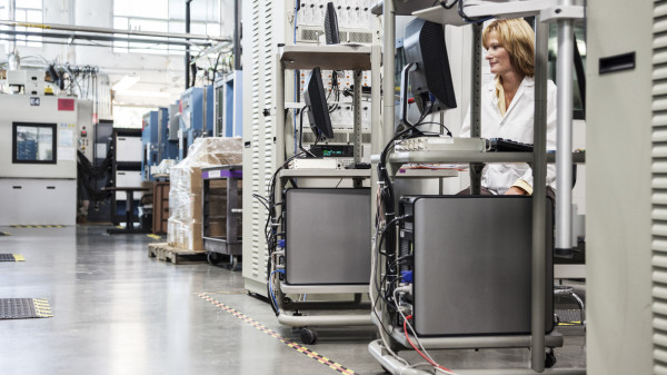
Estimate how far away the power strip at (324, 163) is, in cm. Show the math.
Edge pixels: (289, 163), (351, 163)
True size ≈ 28.3 cm
Size in the image = 351 - 289 = 62 px
Focal length ≈ 750 px
Depth = focal length × true size / size in the image = 750 × 28.3 / 62 = 342.3 cm
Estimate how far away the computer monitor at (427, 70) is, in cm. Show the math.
Edge pixels: (420, 18), (435, 111)
True size ≈ 31.3 cm
Size in the image = √((435 - 420)² + (111 - 18)²) = 94 px
Depth = focal length × true size / size in the image = 750 × 31.3 / 94 = 249.7 cm
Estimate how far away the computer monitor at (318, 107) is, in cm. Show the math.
Edge pixels: (313, 67), (328, 139)
True size ≈ 33.9 cm
Size in the image = √((328 - 313)² + (139 - 67)²) = 74 px
Depth = focal length × true size / size in the image = 750 × 33.9 / 74 = 343.6 cm
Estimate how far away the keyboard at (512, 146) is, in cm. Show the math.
Edge pixels: (485, 145), (533, 146)
True size ≈ 15.2 cm
Size in the image = √((533 - 485)² + (146 - 145)²) = 48 px
Depth = focal length × true size / size in the image = 750 × 15.2 / 48 = 237.5 cm
